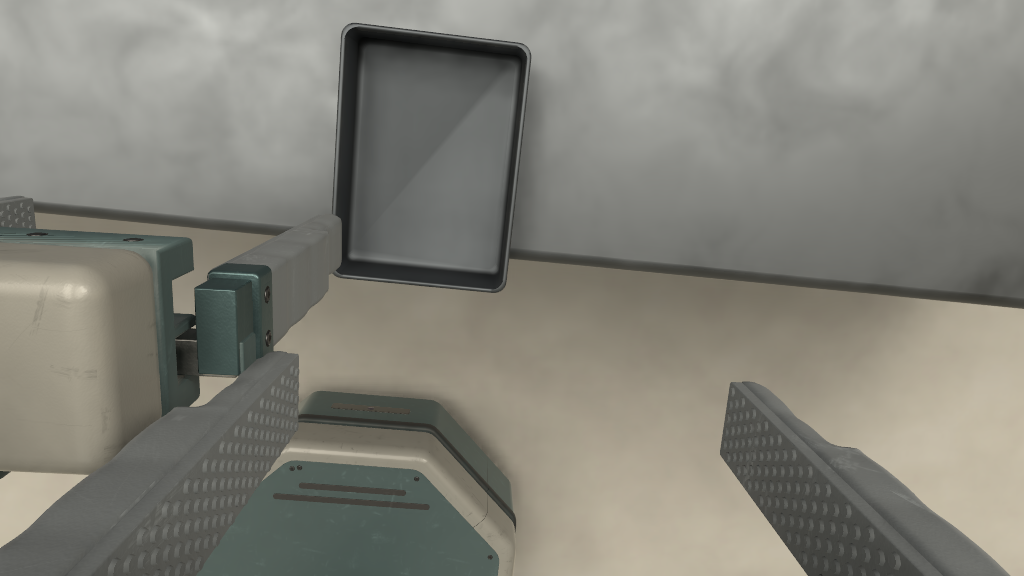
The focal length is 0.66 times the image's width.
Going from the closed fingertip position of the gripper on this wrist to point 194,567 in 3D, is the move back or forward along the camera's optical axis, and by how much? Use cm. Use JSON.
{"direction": "back", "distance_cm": 7.3}

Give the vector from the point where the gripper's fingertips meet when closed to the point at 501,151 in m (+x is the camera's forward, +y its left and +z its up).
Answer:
(0.243, 0.008, 0.125)

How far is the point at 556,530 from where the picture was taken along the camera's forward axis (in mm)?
1416

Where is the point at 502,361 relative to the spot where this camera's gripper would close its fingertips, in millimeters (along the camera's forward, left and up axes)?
(1122, 19, -108)

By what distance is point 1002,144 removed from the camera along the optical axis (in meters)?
0.466

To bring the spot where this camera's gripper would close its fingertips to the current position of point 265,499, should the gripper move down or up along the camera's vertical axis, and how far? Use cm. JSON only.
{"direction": "down", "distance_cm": 30.3}

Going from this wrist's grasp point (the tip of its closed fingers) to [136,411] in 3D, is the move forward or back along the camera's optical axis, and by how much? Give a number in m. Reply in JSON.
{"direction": "back", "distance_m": 0.048}

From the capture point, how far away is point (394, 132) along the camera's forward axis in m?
0.443

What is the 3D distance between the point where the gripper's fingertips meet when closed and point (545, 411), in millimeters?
1171

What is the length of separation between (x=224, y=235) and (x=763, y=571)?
4.238 ft

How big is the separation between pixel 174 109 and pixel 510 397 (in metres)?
0.989

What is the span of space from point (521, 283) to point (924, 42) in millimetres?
896

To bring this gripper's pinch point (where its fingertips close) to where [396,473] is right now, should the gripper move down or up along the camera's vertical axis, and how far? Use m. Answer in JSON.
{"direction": "down", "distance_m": 0.261}

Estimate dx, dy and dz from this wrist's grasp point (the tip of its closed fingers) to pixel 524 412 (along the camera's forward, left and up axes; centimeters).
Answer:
(114.8, -2.4, -21.2)

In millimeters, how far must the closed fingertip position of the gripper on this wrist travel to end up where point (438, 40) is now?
272

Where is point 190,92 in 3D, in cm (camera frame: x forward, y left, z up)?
(43.6, 20.5, 12.5)

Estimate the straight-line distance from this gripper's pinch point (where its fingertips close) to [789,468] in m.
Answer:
0.079

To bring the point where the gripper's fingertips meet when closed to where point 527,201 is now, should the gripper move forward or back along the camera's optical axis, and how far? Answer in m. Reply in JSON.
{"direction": "forward", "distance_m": 0.255}

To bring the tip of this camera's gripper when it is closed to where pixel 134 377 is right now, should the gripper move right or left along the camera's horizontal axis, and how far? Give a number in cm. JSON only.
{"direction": "left", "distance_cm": 8.7}

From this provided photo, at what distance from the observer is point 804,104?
45.4 cm
